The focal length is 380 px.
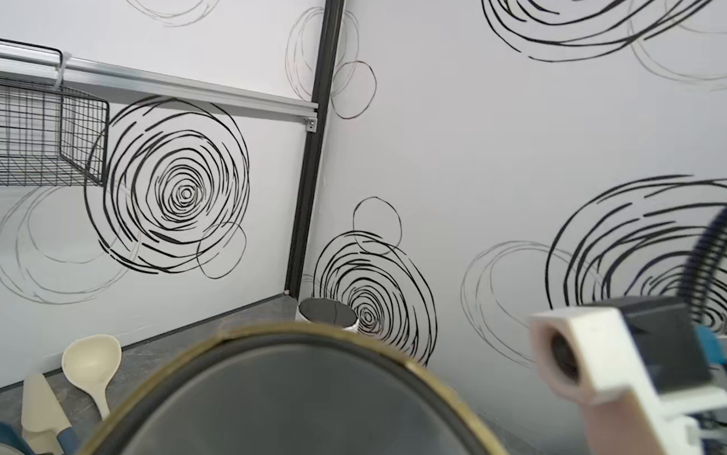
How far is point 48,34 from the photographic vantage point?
41.0cm

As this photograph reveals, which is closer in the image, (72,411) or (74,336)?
(72,411)

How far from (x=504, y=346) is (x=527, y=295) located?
0.306ft

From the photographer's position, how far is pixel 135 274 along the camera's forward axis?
23.88 inches

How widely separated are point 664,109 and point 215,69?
0.657 meters

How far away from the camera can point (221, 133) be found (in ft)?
2.200

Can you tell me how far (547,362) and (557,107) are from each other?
21.06 inches

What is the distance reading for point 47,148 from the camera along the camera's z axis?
432 mm

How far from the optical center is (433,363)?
78.3cm

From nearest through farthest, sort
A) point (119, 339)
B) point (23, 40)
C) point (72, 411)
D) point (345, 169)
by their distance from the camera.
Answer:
1. point (23, 40)
2. point (72, 411)
3. point (119, 339)
4. point (345, 169)

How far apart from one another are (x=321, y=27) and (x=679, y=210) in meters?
0.666

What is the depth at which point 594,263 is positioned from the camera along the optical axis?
2.053 feet

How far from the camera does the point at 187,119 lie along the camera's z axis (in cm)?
60.7

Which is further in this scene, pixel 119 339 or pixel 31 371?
pixel 119 339

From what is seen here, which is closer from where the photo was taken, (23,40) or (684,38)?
(23,40)

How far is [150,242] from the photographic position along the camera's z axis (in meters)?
0.614

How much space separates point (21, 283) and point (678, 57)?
930 millimetres

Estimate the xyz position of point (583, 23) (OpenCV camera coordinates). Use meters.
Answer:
(0.309, -0.277, 0.597)

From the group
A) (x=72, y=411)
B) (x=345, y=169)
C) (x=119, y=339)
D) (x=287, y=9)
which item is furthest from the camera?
(x=345, y=169)

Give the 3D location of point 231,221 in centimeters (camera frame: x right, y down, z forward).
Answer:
(-27.6, -1.1, 74.8)

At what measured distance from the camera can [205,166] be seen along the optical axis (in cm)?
66.5

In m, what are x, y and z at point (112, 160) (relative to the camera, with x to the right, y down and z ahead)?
(-0.393, -0.097, 0.528)

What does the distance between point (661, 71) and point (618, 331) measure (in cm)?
54.0
